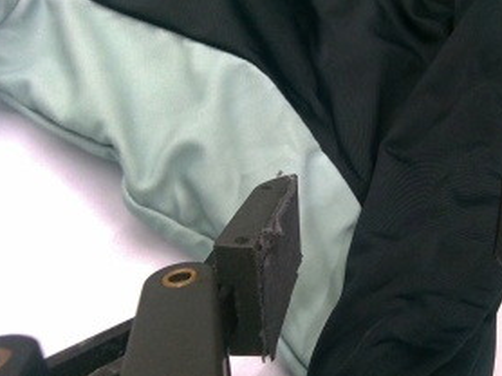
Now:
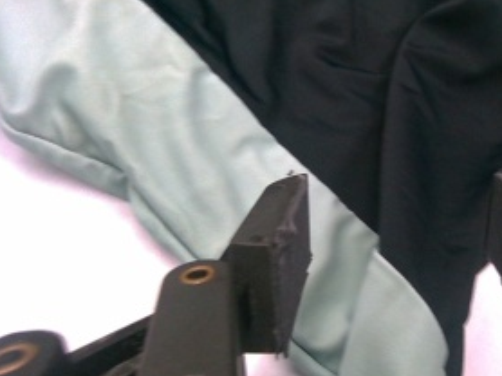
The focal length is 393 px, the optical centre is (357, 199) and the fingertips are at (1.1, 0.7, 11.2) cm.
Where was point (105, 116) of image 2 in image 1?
[227, 199]
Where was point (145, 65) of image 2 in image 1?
[264, 144]
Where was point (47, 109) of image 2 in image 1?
[170, 183]
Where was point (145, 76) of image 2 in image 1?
[263, 155]
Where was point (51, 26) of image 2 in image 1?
[181, 97]
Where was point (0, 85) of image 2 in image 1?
[131, 159]
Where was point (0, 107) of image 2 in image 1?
[127, 179]
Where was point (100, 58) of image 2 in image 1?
[226, 137]
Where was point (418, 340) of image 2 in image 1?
out of view
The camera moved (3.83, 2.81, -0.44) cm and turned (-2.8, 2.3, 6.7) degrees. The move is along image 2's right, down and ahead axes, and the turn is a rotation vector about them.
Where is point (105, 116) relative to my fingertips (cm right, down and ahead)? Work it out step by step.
Same point in image 1: (227, 199)
Lens distortion: small
With the camera's turn undone = (227, 199) rotated by (2.8, -2.3, -6.7) degrees = (209, 196)
Disparity in x = 209 - 105 = 104 px
Pixels from centre = 209 - 357 = -148 px
Depth = (focal length · move right - pixels from centre · move ahead) / disparity = (393 · 3.83 - (-148) · (-0.44)) / 104 = (1505.19 - 65.12) / 104 = 1440.07 / 104 = 13.8 cm
Right of the camera ≈ -9.0 cm
Down from the camera ≈ -3.0 cm
From the fingertips = (right, down, depth) - fingertips = (-9.0, -3.0, 13.8) - (1.1, 0.7, 11.2) = (-10.1, -3.7, 2.6) cm
Between the fingers? no
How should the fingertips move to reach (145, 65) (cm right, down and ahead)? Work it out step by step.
Same point in image 1: (264, 144)
Lens distortion: small
With the camera's turn undone = (264, 144) rotated by (2.8, -2.3, -6.7) degrees = (239, 136)
Disparity in x = 239 - 145 = 94 px
Pixels from centre = 239 - 357 = -118 px
Depth = (focal length · move right - pixels from centre · move ahead) / disparity = (393 · 3.83 - (-118) · (-0.44)) / 94 = (1505.19 - 51.92) / 94 = 1453.27 / 94 = 15.5 cm
Right of the camera = (x - centre x) · depth / focal length = (145 - 357) · 15.5 / 393 = -8.4 cm
Down from the camera = (y - centre y) · depth / focal length = (65 - 199) · 15.5 / 393 = -5.3 cm
From the fingertips = (right, down, depth) - fingertips = (-8.4, -5.3, 15.5) - (1.1, 0.7, 11.2) = (-9.5, -6.0, 4.3) cm
Between the fingers? no
